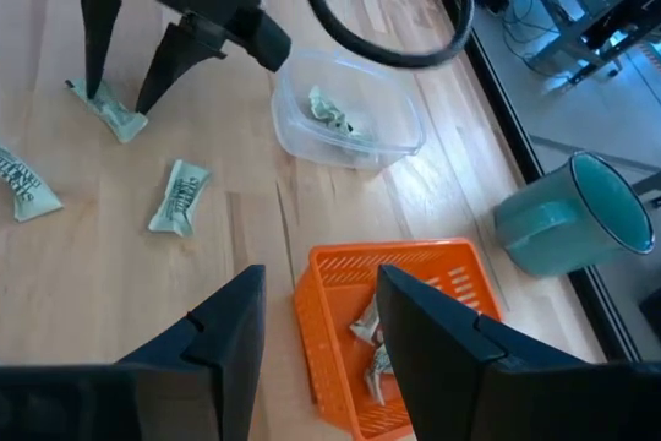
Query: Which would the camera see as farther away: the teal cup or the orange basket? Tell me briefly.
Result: I'd go with the teal cup.
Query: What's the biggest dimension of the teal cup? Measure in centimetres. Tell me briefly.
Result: Looks like 13.9cm.
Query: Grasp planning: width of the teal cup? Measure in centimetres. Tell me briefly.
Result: 9.5cm or so.
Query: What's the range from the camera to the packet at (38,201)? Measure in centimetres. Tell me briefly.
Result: About 23.3cm from the camera.
